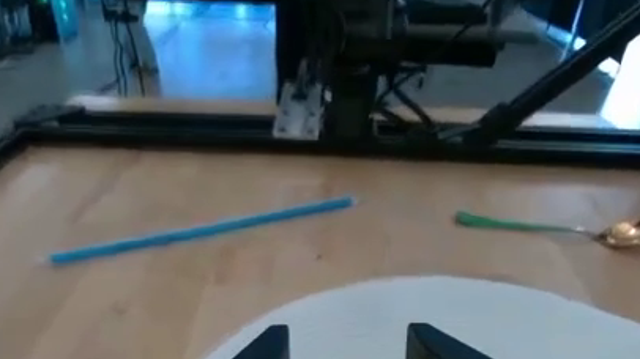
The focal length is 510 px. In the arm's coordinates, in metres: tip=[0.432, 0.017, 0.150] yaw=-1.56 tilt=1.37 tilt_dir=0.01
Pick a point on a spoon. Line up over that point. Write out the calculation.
Spoon: pixel (628, 233)
Spot straight below the gripper: below the picture
Gap right in the picture ≈ 0.265 m
Gap up in the picture ≈ 0.284 m
Picture right, in the arm's axes = (cos(yaw), sin(yaw)) = (cos(-1.56), sin(-1.56)) = (0.011, -1.000)
Picture up, in the arm's axes = (-sin(yaw), cos(yaw)) = (1.000, 0.011)
Move = gap right × picture right + gap up × picture up = 0.265 × (0.011, -1.000) + 0.284 × (1.000, 0.011) = (0.287, -0.262) m
Target = tip + move = (0.432, 0.017) + (0.287, -0.262) = (0.719, -0.245) m
Distance to move = √(0.287² + (-0.262)²) = 0.389 m
Already lined up (within 0.02 m)? 0.389 ≥ 0.02, so no
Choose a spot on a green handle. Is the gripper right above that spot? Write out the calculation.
Green handle: pixel (470, 221)
Spot straight below the gripper: below the picture
Gap right in the picture ≈ 0.143 m
Gap up in the picture ≈ 0.316 m
Picture right, in the arm's axes = (cos(yaw), sin(yaw)) = (cos(-1.56), sin(-1.56)) = (0.011, -1.000)
Picture up, in the arm's axes = (-sin(yaw), cos(yaw)) = (1.000, 0.011)
Move = gap right × picture right + gap up × picture up = 0.143 × (0.011, -1.000) + 0.316 × (1.000, 0.011) = (0.318, -0.140) m
Target = tip + move = (0.432, 0.017) + (0.318, -0.140) = (0.750, -0.123) m
Distance to move = √(0.318² + (-0.140)²) = 0.347 m
Lined up (within 0.02 m)? 0.347 ≥ 0.02, so no
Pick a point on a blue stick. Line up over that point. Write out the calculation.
Blue stick: pixel (186, 233)
Spot straight below the gripper: below the picture
Gap right in the picture ≈ -0.101 m
Gap up in the picture ≈ 0.284 m
Picture right, in the arm's axes = (cos(yaw), sin(yaw)) = (cos(-1.56), sin(-1.56)) = (0.011, -1.000)
Picture up, in the arm's axes = (-sin(yaw), cos(yaw)) = (1.000, 0.011)
Move = gap right × picture right + gap up × picture up = -0.101 × (0.011, -1.000) + 0.284 × (1.000, 0.011) = (0.283, 0.104) m
Target = tip + move = (0.432, 0.017) + (0.283, 0.104) = (0.715, 0.121) m
Distance to move = √(0.283² + 0.104²) = 0.302 m
Already lined up (within 0.02 m)? 0.302 ≥ 0.02, so no
